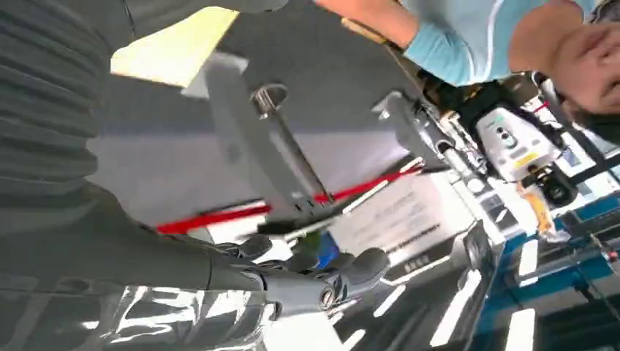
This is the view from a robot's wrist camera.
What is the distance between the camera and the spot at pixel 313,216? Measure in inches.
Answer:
It's about 55.1 inches away.
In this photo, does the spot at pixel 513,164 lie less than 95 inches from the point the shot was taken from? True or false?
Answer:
true
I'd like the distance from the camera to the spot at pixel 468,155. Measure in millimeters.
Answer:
It's about 1761 millimeters away.
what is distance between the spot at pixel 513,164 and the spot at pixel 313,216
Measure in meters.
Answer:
Approximately 1.070 meters.
